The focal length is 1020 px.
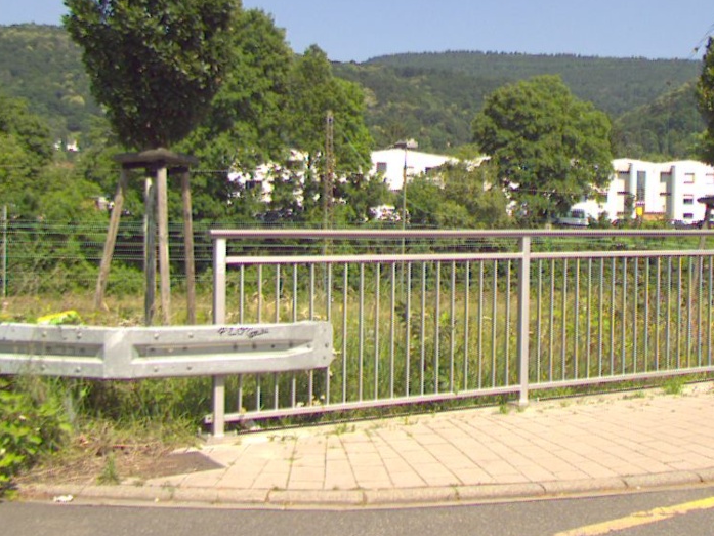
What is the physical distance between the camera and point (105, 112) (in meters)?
8.30

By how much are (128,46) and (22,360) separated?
2.91m

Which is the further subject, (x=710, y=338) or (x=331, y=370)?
(x=710, y=338)

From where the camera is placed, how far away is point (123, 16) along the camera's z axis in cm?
801

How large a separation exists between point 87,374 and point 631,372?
4.78 m

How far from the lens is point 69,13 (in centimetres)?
841

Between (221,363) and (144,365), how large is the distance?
1.66ft

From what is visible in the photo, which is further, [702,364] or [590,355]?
[702,364]

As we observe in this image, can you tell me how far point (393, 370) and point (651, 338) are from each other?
387cm

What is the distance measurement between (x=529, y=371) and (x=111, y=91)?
13.3ft

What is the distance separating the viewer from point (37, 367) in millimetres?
6183

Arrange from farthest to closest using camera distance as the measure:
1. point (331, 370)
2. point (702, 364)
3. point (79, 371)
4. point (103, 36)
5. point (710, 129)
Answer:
point (710, 129) → point (702, 364) → point (103, 36) → point (331, 370) → point (79, 371)

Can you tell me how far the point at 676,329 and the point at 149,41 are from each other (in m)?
5.69

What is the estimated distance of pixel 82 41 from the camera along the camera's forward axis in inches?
332

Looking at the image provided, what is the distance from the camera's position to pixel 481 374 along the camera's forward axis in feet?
26.3

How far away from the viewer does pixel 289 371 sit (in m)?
7.18

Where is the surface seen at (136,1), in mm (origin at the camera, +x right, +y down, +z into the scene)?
(-1734, -2025, 7999)

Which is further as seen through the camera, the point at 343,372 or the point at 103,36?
the point at 103,36

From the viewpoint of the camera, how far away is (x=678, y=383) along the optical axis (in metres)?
8.38

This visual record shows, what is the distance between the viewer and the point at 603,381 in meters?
8.60

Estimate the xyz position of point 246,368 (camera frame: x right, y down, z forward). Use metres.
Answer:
(-0.71, 0.62, 6.64)

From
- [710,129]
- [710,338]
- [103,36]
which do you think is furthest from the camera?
[710,129]

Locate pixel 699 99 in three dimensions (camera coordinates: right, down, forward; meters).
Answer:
(4.01, -1.89, 11.70)
